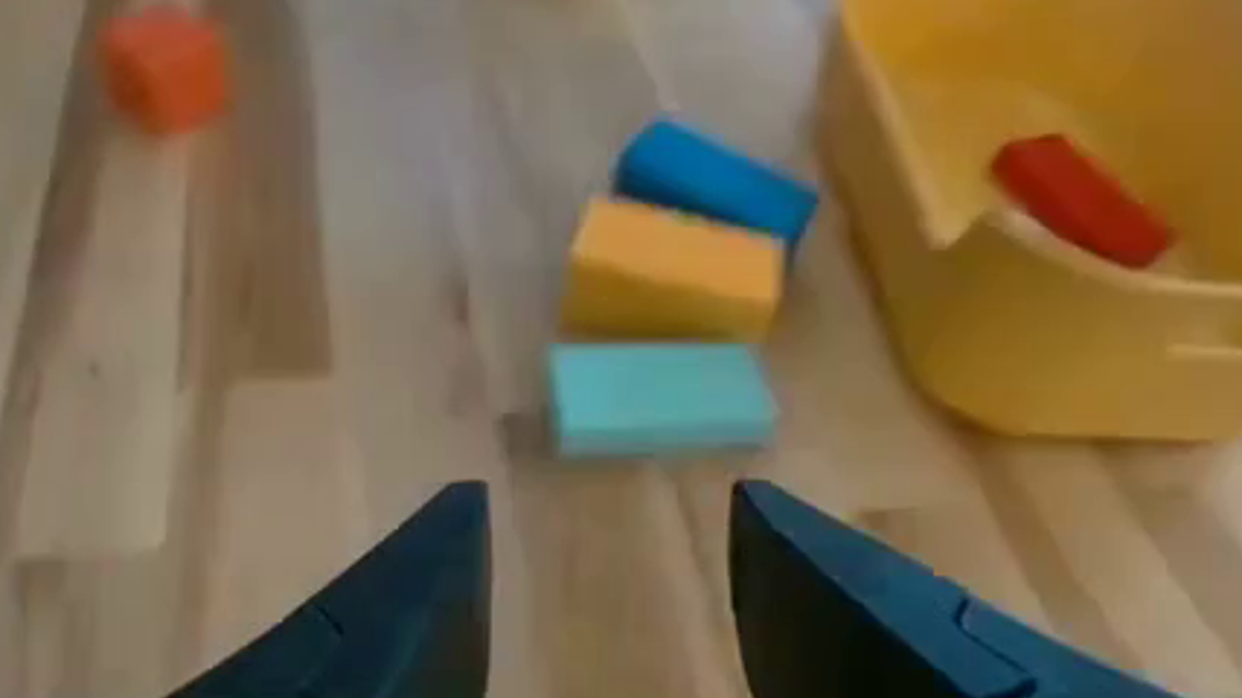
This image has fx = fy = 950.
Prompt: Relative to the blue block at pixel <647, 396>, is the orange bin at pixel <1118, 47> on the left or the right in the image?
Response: Right.

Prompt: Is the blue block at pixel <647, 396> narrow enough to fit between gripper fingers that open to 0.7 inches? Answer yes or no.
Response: No.

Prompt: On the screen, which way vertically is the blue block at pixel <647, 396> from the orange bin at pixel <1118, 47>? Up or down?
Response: Down.

